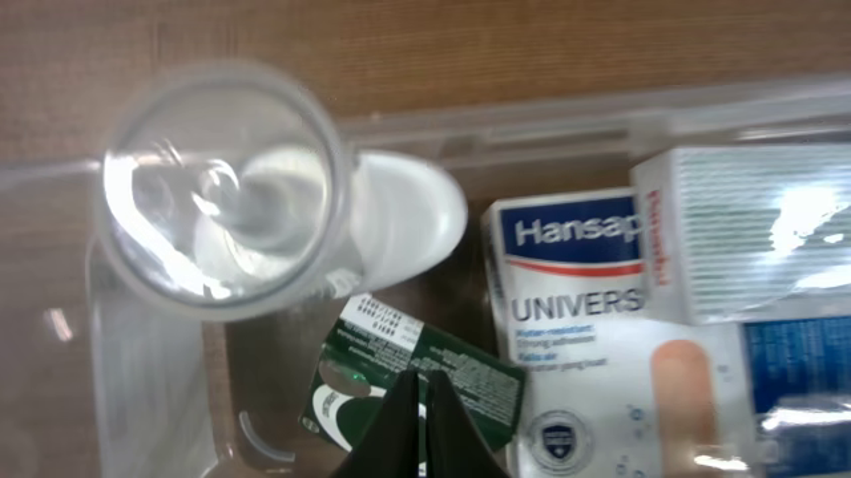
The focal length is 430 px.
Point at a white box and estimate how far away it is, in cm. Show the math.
Position in the image: (745, 227)
Edges: (740, 146), (745, 321)
Span in the image = √((745 - 740)² + (321 - 146)²) = 175 px
Real span ≈ 4.9 cm
Depth = focal length × real span / span in the image = 430 × 4.9 / 175 = 12.0 cm
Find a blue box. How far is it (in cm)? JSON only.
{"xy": [798, 372], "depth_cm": 14.4}
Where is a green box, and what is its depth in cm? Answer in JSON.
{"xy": [464, 379], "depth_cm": 13.6}
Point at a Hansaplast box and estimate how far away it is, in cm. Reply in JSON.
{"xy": [565, 292], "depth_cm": 14.3}
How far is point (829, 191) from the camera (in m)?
0.118
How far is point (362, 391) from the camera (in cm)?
14.0
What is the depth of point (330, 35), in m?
0.196
